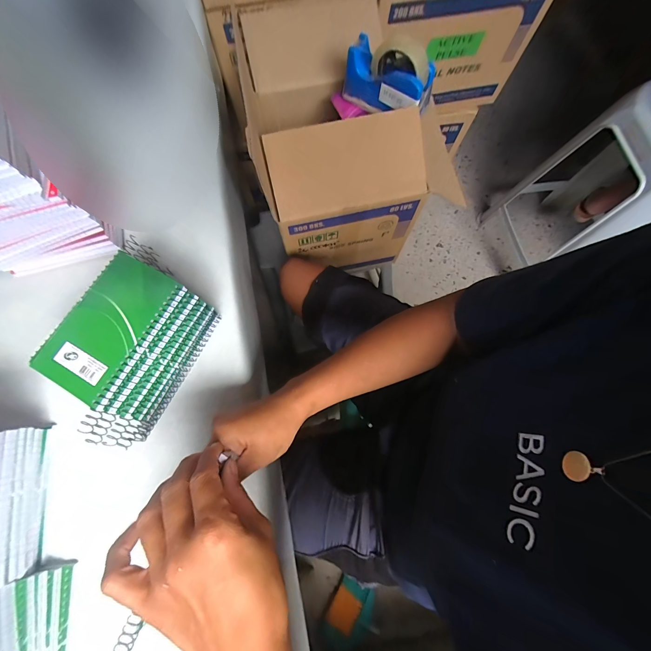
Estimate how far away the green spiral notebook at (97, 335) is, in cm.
27.3
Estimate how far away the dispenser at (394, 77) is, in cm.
51.6
